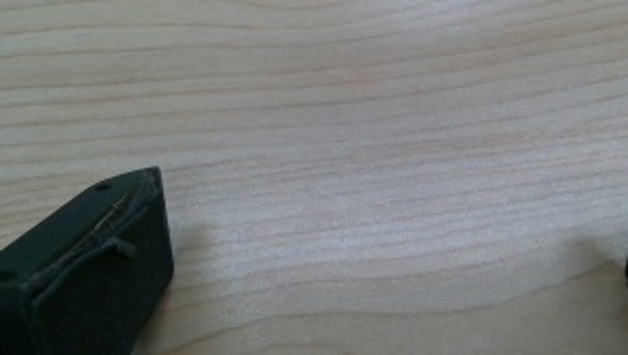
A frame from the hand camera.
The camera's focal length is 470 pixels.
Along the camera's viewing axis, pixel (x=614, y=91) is 10.8 centimetres out.
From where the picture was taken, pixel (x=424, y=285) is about 9.3 centimetres away.
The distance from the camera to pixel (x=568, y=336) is 8.7 centimetres.
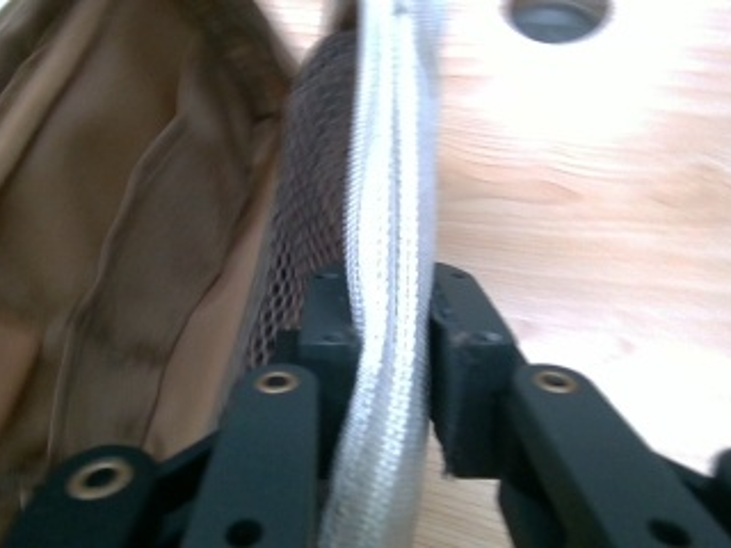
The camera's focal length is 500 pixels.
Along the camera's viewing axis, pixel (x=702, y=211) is 18.9 centimetres out.
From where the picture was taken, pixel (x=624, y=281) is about 18.1 centimetres away.
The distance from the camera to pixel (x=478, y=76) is 22.7 centimetres.
